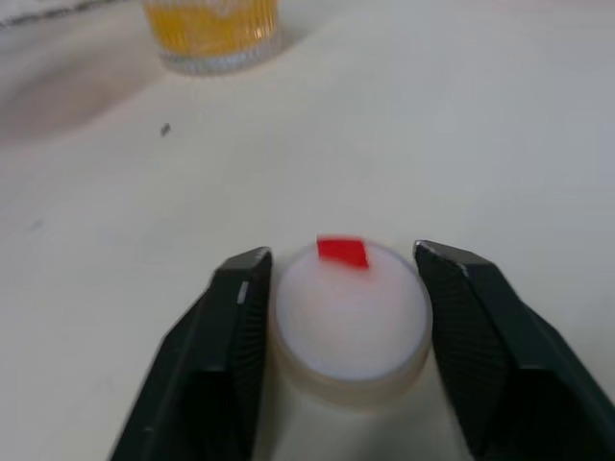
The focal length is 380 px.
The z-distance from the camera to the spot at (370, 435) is eight centimetres.
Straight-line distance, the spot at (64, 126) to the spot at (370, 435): seventeen centimetres.
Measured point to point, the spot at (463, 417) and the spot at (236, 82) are sixteen centimetres apart.
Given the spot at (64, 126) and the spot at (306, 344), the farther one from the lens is the spot at (64, 126).
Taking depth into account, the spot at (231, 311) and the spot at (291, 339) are two centimetres apart.
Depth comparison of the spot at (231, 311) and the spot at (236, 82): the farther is the spot at (236, 82).
